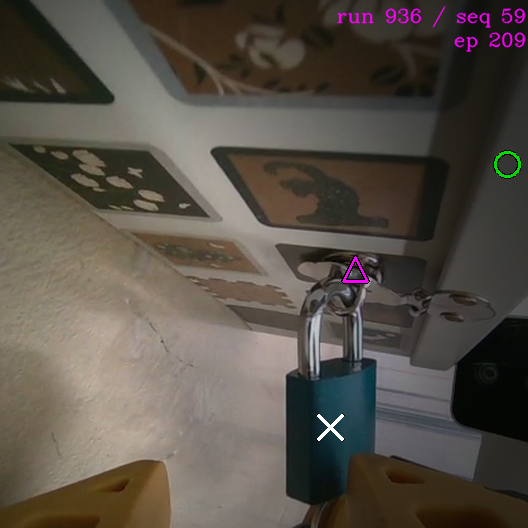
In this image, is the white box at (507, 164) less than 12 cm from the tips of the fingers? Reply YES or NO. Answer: YES.
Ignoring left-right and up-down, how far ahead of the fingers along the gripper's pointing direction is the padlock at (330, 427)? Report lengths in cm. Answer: Approximately 0.6 cm.
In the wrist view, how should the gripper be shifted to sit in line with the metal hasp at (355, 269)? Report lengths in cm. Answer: 1.7 cm to the right and 3.8 cm up.
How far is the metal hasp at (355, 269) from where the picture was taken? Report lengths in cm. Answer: Approximately 8.9 cm.
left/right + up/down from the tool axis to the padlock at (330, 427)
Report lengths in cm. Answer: 1.3 cm to the right and 0.9 cm up.
